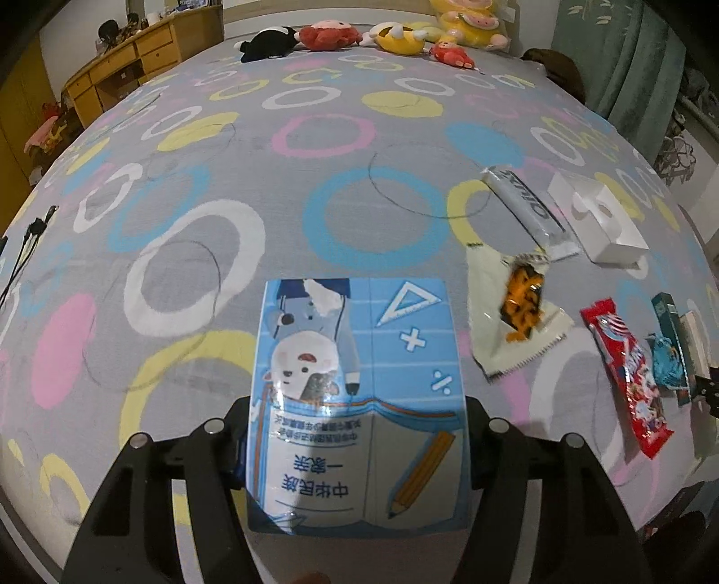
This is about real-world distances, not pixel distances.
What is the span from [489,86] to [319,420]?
2.281ft

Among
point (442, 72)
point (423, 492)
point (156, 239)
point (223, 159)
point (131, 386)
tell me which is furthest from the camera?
point (442, 72)

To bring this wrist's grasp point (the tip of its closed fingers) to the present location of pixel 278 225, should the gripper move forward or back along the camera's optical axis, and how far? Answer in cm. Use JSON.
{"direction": "forward", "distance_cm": 4.1}

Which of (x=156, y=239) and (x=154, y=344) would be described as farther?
(x=156, y=239)

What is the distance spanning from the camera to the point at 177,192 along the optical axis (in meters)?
0.19

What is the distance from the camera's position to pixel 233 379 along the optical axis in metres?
0.12

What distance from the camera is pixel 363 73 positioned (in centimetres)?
37.4

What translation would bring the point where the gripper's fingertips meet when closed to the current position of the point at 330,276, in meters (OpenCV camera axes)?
(-0.014, -0.049, 0.023)

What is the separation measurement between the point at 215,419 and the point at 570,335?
0.647ft

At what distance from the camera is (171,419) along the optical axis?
0.11m

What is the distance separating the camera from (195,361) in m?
0.12

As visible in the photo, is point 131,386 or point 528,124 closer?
point 131,386

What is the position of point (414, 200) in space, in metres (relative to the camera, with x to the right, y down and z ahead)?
(0.042, -0.074, 0.189)

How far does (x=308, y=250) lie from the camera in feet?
0.53

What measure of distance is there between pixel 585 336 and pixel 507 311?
0.08 m

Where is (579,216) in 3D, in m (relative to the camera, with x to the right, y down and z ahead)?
(0.203, -0.078, 0.181)

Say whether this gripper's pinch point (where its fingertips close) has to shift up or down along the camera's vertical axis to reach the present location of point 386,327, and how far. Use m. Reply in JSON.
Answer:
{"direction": "up", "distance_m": 0.027}

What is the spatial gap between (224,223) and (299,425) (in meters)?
0.16

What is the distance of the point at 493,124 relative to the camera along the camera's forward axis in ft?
0.94

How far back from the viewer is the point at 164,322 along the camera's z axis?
0.14m

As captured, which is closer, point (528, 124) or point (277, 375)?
point (277, 375)

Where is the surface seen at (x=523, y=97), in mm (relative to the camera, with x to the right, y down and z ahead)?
(390, -480, 421)

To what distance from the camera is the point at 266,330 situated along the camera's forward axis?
83 millimetres

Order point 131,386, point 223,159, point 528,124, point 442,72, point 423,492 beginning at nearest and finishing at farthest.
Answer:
point 423,492, point 131,386, point 223,159, point 528,124, point 442,72

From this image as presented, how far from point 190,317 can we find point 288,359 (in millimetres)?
96

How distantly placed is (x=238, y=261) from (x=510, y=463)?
166 millimetres

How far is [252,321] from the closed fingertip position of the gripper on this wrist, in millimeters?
60
